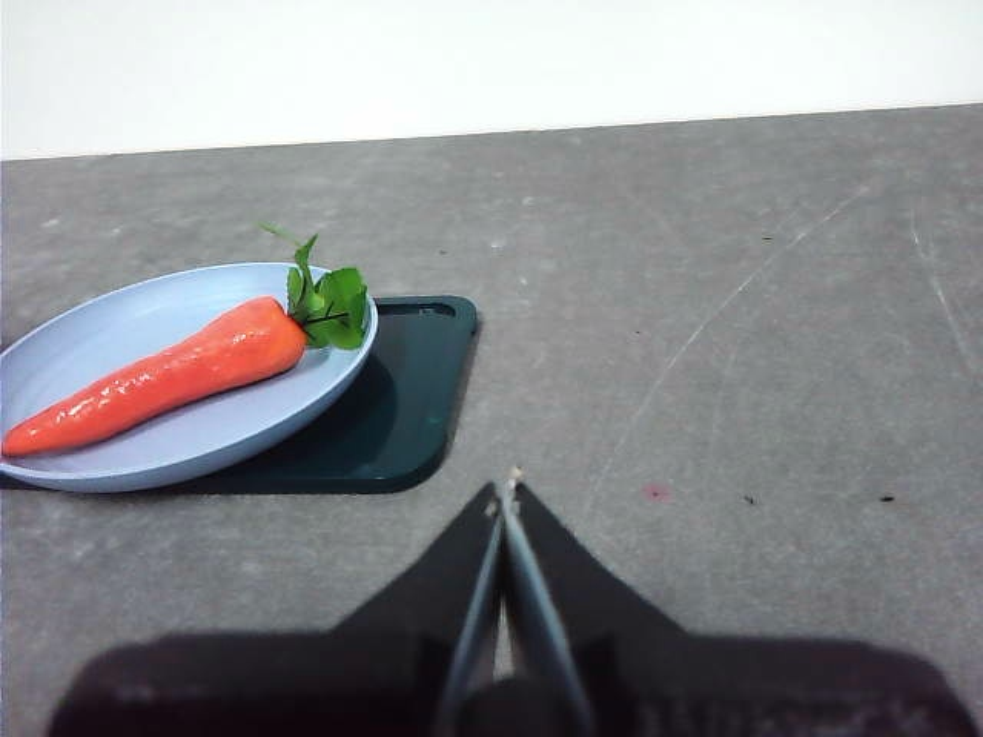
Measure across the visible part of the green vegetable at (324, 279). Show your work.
Real size ≈ 3.9 cm
Endpoints: (287, 292), (356, 269)
Size in pixels = √((356 - 287)² + (292 - 269)²) = 73 px
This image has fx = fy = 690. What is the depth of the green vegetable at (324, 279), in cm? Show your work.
Depth = focal length · real size / size in pixels = 690 · 3.9 / 73 = 36.9 cm
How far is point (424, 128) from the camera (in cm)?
74.6
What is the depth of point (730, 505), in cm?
28.1
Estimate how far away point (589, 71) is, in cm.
69.7
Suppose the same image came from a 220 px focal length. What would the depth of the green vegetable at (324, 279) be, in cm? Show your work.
Depth = focal length · real size / size in pixels = 220 · 3.9 / 73 = 11.8 cm
